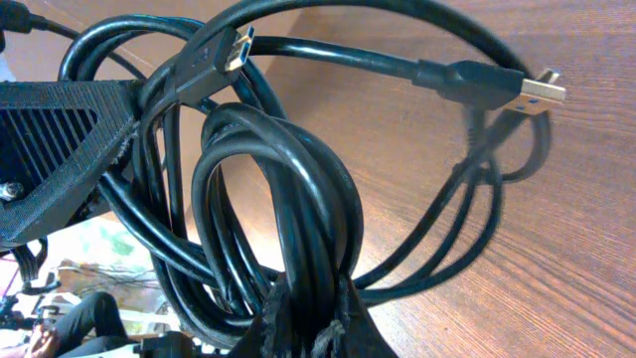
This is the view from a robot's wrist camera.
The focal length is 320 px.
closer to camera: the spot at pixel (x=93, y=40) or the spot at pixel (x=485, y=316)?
Pretty sure it's the spot at pixel (x=93, y=40).

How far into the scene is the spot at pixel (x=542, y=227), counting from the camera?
The spot at pixel (x=542, y=227) sits about 308 millimeters away.

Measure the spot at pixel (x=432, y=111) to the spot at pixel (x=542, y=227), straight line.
Roughly 210 millimeters.

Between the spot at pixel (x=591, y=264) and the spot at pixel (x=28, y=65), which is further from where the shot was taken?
The spot at pixel (x=28, y=65) is the farther one.

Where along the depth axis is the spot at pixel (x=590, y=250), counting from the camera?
276 millimeters or so.

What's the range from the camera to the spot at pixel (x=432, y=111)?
About 455 millimeters.

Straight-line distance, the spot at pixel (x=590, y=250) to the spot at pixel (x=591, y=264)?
roughly 12 millimeters

